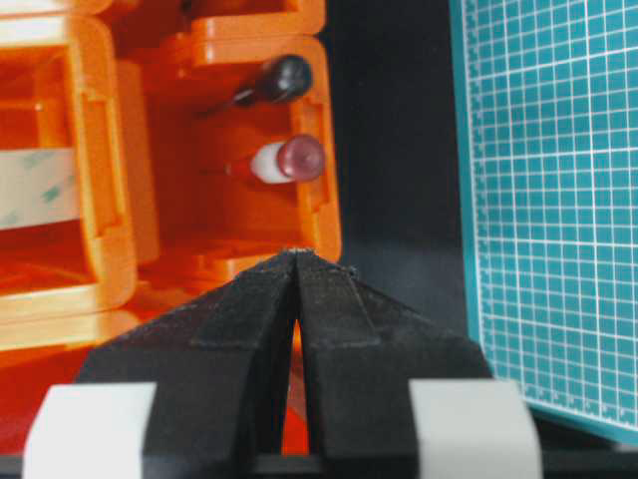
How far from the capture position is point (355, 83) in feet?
1.62

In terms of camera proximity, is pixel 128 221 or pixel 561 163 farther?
pixel 561 163

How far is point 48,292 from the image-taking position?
9.35 inches

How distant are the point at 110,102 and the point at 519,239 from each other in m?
0.26

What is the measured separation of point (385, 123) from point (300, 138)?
0.23 meters

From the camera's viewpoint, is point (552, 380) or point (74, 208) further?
point (552, 380)

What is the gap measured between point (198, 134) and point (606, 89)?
248mm

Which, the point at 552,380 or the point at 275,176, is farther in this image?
the point at 552,380

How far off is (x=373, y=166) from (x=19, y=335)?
311mm

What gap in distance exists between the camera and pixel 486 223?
0.41 m

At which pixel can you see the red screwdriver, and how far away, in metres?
[290,161], 0.258 metres

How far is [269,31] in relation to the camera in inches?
11.36

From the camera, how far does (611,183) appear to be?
34.1cm

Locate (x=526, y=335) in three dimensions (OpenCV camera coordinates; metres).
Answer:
(0.137, 0.063, 0.397)

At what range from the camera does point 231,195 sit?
1.301 ft

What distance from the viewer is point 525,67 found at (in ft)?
1.23

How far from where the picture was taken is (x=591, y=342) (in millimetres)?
363

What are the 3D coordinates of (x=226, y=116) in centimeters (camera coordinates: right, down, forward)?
(-5.0, -7.4, 39.4)
